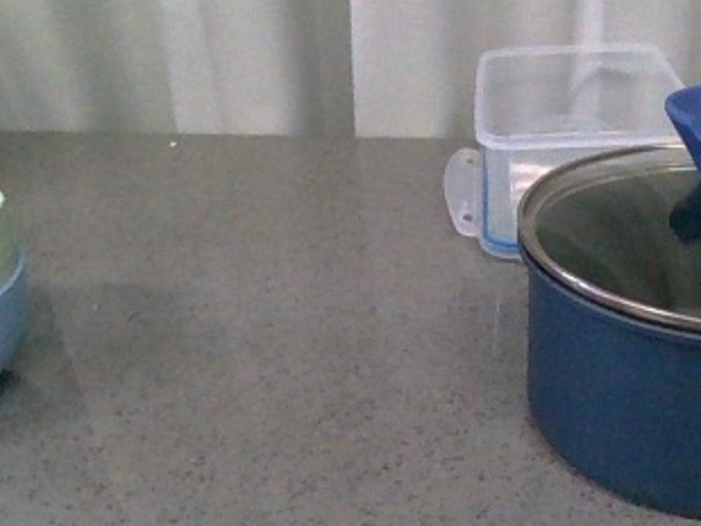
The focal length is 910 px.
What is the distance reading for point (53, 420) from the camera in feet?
1.37

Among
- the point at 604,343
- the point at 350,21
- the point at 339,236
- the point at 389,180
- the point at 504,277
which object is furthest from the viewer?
the point at 350,21

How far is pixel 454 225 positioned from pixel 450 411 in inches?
7.40

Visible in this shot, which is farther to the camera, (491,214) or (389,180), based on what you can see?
(389,180)

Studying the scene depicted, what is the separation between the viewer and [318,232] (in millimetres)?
586

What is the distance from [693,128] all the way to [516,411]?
14.5cm

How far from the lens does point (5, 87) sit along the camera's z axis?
79.9 centimetres

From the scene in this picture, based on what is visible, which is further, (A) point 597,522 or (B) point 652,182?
(B) point 652,182

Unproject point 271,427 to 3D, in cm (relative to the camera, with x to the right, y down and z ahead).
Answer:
(-3.4, 7.2, 40.0)

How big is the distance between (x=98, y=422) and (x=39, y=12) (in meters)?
0.45

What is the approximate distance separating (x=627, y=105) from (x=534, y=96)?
72mm

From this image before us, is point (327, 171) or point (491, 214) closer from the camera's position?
point (491, 214)

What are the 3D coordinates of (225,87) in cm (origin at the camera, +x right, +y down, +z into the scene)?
(-9.5, -13.7, 76.1)

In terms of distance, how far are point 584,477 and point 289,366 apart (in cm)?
15.9

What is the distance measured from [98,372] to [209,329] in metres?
0.06

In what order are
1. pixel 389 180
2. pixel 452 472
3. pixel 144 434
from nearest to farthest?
pixel 452 472 < pixel 144 434 < pixel 389 180

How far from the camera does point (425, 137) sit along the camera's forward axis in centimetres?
74.7

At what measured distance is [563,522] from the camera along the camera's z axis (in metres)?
0.33

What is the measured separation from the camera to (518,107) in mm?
702

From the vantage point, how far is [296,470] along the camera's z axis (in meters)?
0.37

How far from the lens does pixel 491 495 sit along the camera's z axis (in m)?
0.34

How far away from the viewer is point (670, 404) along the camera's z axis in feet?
0.98

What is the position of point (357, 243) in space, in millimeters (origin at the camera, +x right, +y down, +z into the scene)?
(6, -11, 568)
